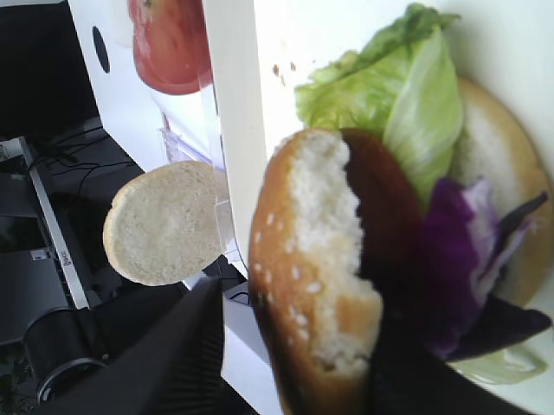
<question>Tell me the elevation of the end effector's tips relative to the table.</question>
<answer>2.8in.</answer>
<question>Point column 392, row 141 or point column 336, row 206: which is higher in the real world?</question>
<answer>Point column 336, row 206.</answer>
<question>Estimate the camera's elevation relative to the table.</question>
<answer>4.5in.</answer>
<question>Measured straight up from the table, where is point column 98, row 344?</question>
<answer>4.6in.</answer>
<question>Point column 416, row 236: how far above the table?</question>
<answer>1.4in.</answer>
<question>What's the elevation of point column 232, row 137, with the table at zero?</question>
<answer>0.7in.</answer>
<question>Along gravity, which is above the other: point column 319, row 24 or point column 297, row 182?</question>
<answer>Point column 297, row 182.</answer>
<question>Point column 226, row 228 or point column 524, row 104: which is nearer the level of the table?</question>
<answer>Point column 524, row 104.</answer>
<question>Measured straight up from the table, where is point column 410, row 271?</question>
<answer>1.6in.</answer>
